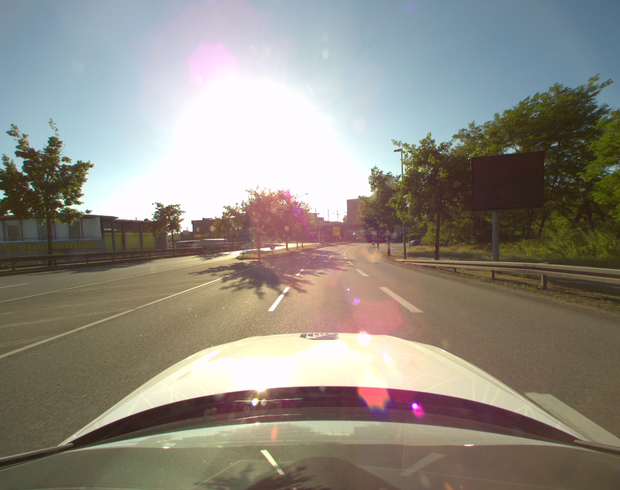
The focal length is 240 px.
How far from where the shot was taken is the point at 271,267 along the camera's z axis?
49.1 feet

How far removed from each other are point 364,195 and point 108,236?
36.9 metres

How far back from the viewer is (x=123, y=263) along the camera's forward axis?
1897cm

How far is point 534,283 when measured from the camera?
746 centimetres

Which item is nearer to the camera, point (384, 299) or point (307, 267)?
point (384, 299)

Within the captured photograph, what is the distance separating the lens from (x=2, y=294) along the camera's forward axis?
24.8ft

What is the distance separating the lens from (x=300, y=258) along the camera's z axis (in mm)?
24391

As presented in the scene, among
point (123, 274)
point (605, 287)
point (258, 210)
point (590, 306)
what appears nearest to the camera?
point (590, 306)

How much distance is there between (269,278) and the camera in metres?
10.6

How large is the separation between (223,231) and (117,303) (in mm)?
33988

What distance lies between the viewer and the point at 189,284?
8.96m

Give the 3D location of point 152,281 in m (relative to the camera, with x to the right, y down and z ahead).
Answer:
(-6.46, 1.48, 9.87)

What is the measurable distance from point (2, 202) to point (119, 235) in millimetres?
24936

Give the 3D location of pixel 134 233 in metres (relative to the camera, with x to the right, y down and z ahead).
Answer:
(-28.57, -1.83, 39.26)

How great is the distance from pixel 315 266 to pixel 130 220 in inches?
1728

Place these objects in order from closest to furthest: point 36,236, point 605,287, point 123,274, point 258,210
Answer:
1. point 605,287
2. point 123,274
3. point 258,210
4. point 36,236

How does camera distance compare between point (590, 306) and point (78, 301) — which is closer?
point (590, 306)

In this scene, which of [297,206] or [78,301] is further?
[297,206]

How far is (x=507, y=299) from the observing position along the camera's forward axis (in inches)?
238

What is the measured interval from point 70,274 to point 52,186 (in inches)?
218

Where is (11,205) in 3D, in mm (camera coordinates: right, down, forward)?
(-16875, -2189, 13815)

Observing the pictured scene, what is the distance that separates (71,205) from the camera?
1514 centimetres

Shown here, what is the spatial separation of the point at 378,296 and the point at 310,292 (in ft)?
6.86
